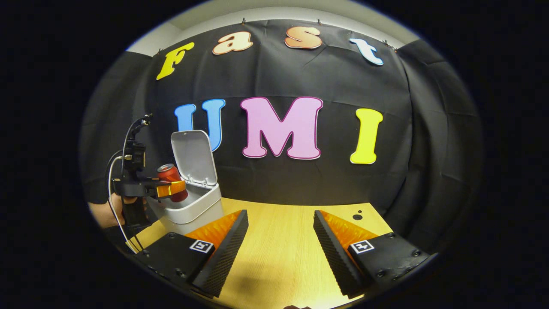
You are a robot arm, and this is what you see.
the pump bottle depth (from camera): Not found
pixel of the open bin: (x=191, y=208)
